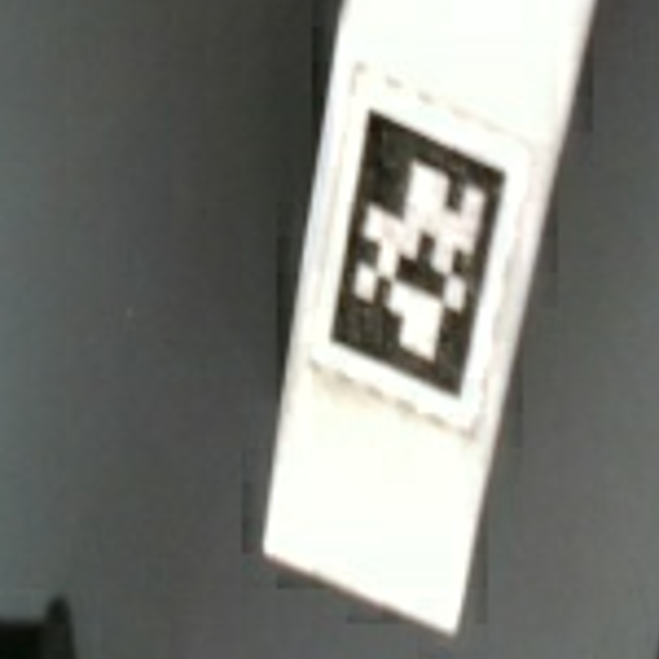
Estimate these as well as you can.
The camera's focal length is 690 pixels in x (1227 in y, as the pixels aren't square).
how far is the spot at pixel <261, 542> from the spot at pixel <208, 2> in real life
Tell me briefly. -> Estimated: 2.4 in.
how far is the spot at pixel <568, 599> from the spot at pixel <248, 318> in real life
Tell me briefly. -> Estimated: 2.8 in.
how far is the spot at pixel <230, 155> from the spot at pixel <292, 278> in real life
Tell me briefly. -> Estimated: 0.7 in.
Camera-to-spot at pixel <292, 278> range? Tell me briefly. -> Depth: 5.1 in.
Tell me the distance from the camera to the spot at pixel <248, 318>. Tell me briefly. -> Looks like 5.2 in.
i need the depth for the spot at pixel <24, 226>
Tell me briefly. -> About 5.1 in from the camera.
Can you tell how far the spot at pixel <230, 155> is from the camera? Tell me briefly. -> About 5.0 in from the camera.
